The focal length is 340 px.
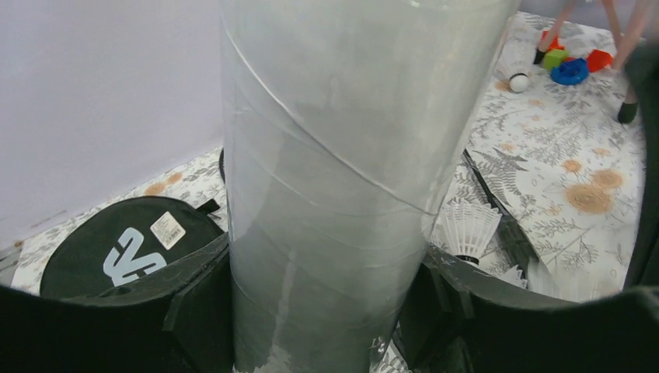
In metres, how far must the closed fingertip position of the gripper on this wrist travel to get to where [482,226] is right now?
0.25

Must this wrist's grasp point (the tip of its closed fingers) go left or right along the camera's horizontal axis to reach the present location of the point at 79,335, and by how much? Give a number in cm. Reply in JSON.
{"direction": "left", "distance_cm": 3.5}

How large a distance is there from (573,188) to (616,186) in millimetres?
44

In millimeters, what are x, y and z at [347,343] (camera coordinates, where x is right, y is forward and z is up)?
(5, 96, -44)

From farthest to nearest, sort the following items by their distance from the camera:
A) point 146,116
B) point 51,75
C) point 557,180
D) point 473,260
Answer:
1. point 146,116
2. point 51,75
3. point 557,180
4. point 473,260

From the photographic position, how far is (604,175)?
400 mm

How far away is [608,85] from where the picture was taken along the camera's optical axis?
1.676ft

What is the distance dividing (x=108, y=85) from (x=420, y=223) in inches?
24.01

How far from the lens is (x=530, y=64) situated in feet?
1.96

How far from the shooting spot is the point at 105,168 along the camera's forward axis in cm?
59.9

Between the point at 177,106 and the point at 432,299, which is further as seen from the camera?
the point at 177,106

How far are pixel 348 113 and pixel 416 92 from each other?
0.043 ft

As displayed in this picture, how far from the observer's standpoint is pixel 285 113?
2.55 inches

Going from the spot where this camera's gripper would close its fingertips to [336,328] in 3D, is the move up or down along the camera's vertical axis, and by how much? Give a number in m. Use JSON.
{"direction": "down", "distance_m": 0.019}

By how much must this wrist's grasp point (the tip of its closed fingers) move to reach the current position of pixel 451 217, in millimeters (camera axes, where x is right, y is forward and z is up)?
(140, 231, -12)

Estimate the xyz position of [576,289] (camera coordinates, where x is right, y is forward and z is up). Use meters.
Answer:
(0.237, 0.319, -0.096)

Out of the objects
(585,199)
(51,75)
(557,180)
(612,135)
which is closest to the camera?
(585,199)

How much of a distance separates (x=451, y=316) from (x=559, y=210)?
379 millimetres

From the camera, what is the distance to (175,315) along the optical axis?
0.07m

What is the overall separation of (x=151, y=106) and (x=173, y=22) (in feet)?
0.48

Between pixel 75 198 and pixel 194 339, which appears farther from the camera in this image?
pixel 75 198

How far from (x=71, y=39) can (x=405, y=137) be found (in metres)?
0.60

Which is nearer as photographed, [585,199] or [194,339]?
[194,339]

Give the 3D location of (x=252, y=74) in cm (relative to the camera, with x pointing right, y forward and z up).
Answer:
(-1.5, 6.5, 2.2)

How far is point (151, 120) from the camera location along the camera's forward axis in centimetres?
58.7

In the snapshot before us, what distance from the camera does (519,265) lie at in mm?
334

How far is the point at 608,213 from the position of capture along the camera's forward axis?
366 millimetres
